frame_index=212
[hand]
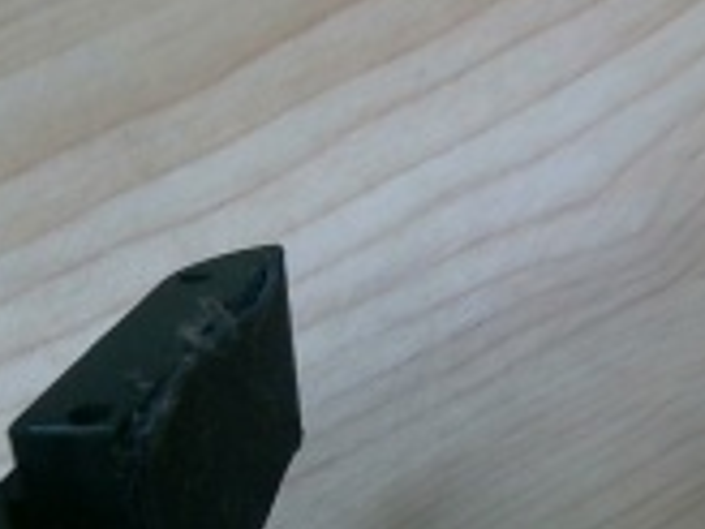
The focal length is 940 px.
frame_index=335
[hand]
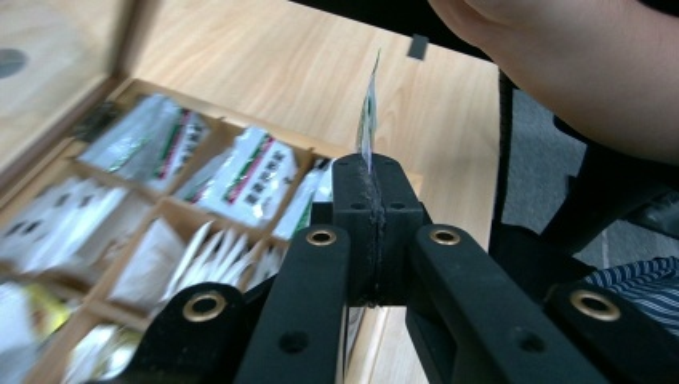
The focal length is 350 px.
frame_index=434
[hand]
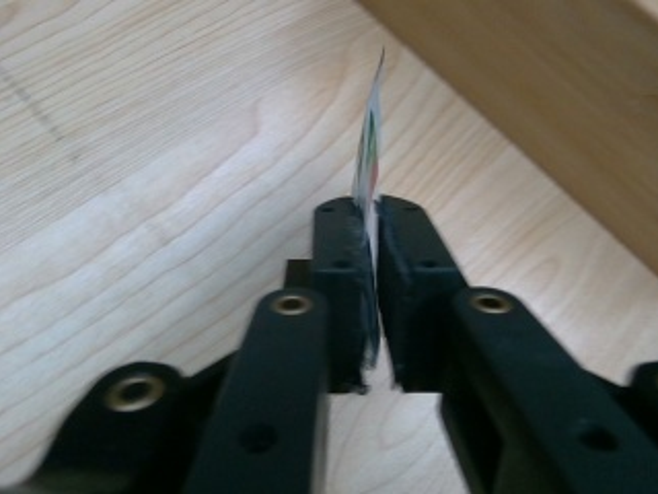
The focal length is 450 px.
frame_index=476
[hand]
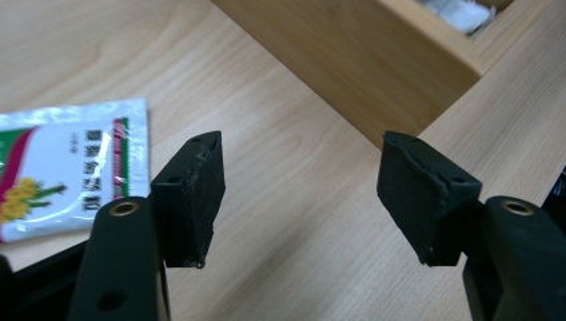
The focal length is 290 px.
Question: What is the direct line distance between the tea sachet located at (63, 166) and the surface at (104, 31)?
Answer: about 9.5 centimetres

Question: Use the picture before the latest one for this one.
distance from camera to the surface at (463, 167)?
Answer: about 19.0 centimetres

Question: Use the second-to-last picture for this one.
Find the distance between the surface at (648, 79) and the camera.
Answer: about 14.4 centimetres

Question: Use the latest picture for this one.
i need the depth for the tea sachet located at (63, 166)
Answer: about 14.2 centimetres

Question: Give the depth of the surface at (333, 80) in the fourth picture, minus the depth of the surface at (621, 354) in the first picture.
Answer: 4.4 centimetres

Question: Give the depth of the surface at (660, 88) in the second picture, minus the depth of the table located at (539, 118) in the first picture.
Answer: 9.3 centimetres

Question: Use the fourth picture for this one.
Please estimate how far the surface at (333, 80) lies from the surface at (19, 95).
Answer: about 17.5 centimetres

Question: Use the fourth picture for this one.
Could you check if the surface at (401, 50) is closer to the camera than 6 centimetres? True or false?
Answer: false

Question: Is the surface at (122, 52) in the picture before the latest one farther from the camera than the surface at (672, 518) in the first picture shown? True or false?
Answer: true

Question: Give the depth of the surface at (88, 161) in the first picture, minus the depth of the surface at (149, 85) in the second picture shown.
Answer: -10.6 centimetres

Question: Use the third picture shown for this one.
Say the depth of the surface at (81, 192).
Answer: about 15.8 centimetres

